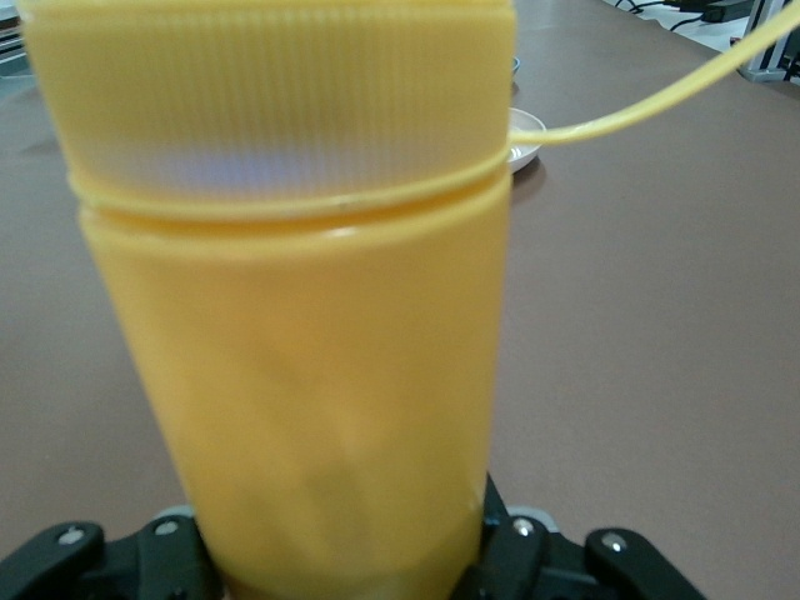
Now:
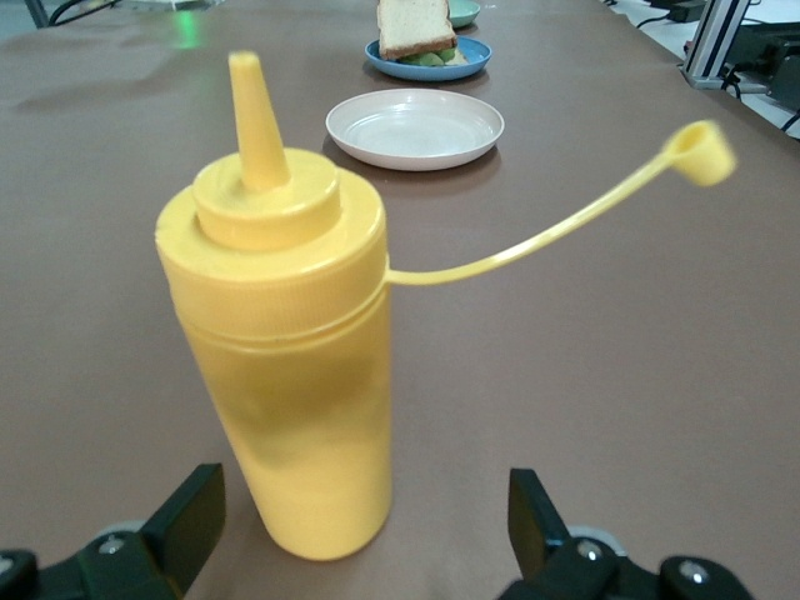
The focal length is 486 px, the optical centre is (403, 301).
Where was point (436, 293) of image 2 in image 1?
hidden
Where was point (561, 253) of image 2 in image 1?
[637, 272]
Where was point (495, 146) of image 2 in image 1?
[537, 157]
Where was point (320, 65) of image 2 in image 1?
hidden
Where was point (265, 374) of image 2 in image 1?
moved
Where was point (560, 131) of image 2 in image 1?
[608, 136]
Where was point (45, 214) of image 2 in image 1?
[35, 259]
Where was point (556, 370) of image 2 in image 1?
[661, 428]
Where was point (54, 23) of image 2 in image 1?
hidden
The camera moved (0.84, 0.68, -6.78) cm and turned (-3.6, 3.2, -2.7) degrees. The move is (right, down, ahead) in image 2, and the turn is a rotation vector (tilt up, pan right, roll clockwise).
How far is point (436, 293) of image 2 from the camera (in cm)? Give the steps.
Same point in image 1: hidden, so can't triangulate
Estimated depth ≈ 35.1 cm
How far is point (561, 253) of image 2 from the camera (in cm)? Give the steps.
Same point in image 1: (637, 272)
Lens distortion: small
With the camera's turn undone = (637, 272) rotated by (3.6, -3.2, 2.7) degrees = (607, 253)
Parallax in x = 607 - 561 = 46 px
Pixels from centre = 607 - 403 = 204 px
Depth = (focal length × move right - pixels from centre × move ahead) / parallax = (486 × 0.84 - 204 × (-6.78)) / 46 = (408.24 - (-1383.12)) / 46 = 1791.36 / 46 = 38.9 cm
